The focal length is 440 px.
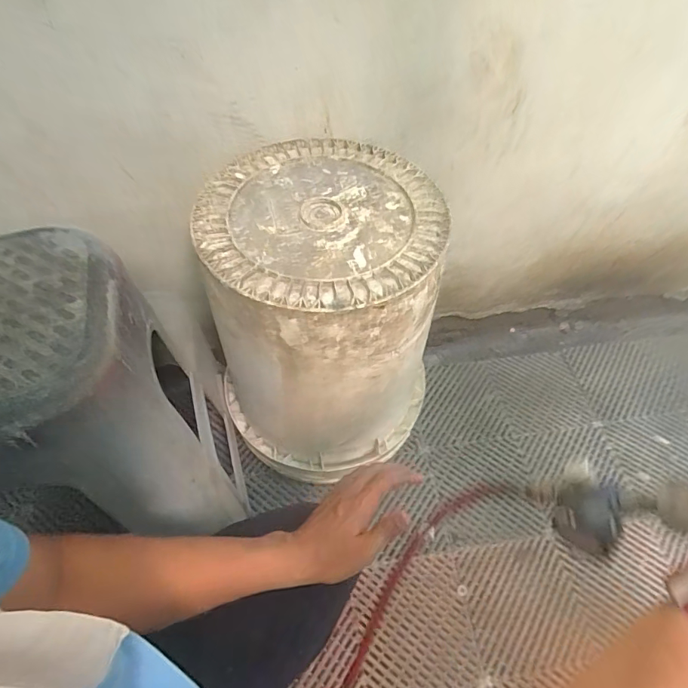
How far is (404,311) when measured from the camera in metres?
0.52

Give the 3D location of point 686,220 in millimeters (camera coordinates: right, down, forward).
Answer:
(772, -278, 993)

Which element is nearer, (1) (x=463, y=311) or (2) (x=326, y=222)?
(2) (x=326, y=222)

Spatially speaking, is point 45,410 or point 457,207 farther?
point 457,207

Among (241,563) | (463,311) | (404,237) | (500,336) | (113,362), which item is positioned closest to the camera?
(113,362)

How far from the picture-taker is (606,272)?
1.13 meters

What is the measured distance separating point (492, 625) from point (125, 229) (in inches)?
36.33

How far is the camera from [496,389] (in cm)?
102.1

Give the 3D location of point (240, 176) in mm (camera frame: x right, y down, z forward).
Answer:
(-141, -228, 596)

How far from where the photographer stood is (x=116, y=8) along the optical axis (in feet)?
1.64

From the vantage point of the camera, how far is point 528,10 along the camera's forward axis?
559 millimetres

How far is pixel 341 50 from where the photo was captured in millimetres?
634

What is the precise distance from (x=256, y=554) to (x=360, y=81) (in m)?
0.67

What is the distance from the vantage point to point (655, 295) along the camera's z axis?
126.0 cm

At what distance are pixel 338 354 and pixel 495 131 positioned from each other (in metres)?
0.47

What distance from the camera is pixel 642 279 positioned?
118.0 cm

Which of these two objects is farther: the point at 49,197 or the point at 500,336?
the point at 500,336

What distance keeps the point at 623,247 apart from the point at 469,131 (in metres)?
0.58

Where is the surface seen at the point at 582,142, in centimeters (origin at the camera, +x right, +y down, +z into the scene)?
(39.7, -33.5, 73.3)

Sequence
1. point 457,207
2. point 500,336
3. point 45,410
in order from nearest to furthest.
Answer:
point 45,410
point 457,207
point 500,336

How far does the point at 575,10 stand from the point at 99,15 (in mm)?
586

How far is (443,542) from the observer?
2.778 feet

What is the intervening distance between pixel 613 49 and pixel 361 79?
1.158ft
